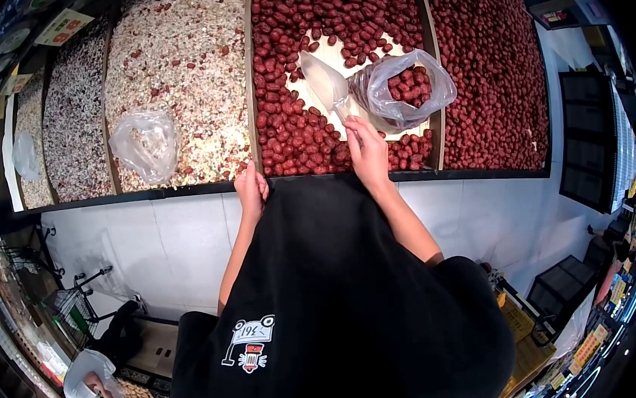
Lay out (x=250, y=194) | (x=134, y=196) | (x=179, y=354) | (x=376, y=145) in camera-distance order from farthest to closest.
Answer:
(x=134, y=196) → (x=250, y=194) → (x=376, y=145) → (x=179, y=354)

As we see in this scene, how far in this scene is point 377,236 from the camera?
1.168 feet

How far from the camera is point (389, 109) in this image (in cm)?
42.7

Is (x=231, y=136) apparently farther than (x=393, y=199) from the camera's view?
Yes

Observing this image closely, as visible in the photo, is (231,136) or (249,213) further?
(231,136)

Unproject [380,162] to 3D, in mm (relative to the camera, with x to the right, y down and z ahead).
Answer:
(121, -70, 435)

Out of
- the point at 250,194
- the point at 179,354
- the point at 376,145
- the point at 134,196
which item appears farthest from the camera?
the point at 134,196

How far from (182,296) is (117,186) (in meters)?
1.422

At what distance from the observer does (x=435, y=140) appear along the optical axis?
597 mm

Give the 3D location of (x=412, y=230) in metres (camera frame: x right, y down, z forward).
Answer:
(0.190, 0.062, 0.442)

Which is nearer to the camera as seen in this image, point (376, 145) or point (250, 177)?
point (376, 145)

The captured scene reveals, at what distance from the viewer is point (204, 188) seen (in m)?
0.591

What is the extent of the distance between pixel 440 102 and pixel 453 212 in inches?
57.62

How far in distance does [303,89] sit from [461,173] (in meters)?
0.530

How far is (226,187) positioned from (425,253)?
1.736 ft

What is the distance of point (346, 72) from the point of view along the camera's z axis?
1.856 feet

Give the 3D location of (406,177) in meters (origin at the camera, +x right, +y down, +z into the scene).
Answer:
(0.247, -0.061, 0.615)

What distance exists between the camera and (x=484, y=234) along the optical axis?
1.693m

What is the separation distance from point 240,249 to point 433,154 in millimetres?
587

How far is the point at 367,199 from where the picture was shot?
0.468 meters

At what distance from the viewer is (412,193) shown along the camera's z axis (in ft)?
5.027

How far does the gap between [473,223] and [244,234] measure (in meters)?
1.910

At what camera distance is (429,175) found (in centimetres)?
62.0
